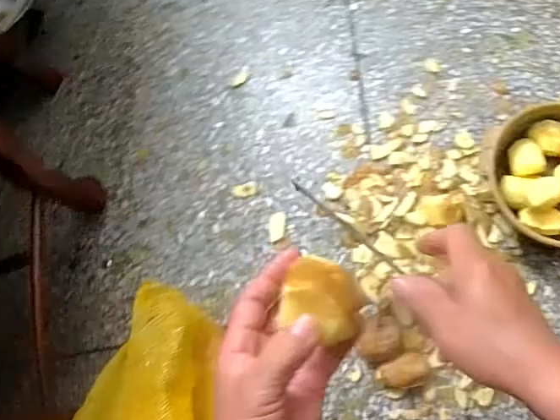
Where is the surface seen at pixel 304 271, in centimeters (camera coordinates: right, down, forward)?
(1.4, 3.4, 28.9)

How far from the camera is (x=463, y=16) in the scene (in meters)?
0.800

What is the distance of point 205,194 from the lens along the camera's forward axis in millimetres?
833

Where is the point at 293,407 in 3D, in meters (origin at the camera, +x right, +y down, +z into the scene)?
(0.005, 0.118, 0.297)

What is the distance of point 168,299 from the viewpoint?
0.715 meters

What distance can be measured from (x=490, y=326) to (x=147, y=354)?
51.7 centimetres

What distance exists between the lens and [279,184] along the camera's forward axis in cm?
80.0

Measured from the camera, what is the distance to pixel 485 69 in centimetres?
75.5

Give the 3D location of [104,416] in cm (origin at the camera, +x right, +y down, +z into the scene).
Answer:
(-25.5, 26.3, 64.2)

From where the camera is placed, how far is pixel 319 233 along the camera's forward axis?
0.751 meters

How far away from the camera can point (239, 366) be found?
0.297 metres

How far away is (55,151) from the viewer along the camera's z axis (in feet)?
3.252

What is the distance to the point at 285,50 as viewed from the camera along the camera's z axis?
0.880 m
